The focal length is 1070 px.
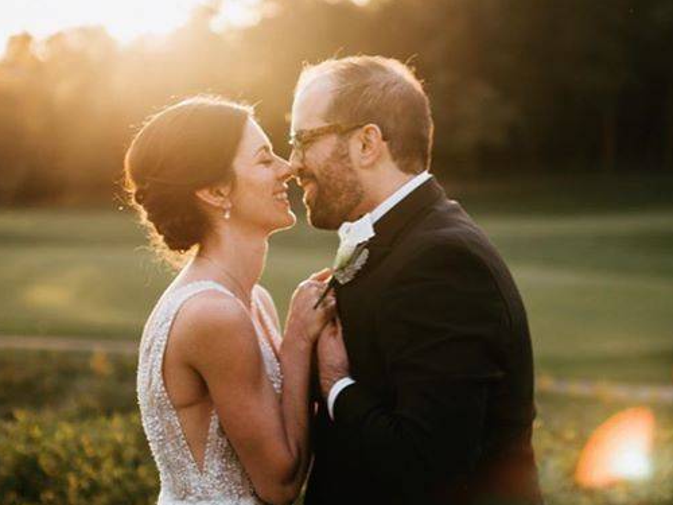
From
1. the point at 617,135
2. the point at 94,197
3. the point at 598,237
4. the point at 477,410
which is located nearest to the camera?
the point at 477,410

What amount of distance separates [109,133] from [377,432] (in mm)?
49550

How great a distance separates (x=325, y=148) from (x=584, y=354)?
11676mm

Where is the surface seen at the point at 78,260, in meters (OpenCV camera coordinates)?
(-5.41, 0.17, 22.68)

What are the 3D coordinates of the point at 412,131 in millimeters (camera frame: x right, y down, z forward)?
(224, -357, 3133)

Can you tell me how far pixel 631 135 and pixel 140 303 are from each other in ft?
156

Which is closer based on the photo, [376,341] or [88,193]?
[376,341]

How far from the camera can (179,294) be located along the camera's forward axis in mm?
3423

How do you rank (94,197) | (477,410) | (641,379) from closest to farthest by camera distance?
1. (477,410)
2. (641,379)
3. (94,197)

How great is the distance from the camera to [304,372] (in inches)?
126

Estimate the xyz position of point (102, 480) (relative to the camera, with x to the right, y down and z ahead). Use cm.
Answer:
(-112, 110, 518)

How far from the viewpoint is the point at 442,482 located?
110 inches

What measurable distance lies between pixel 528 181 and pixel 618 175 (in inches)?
185

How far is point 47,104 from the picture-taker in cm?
5072

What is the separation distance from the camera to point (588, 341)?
15027 millimetres

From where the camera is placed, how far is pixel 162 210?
3532mm

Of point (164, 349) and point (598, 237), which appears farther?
point (598, 237)

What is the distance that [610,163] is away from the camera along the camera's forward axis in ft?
184

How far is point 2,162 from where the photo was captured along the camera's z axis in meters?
50.6

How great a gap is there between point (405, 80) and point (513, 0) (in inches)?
2232

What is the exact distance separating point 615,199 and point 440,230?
45.9m

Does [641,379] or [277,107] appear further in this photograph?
[277,107]

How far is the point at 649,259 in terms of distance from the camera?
28.5 metres
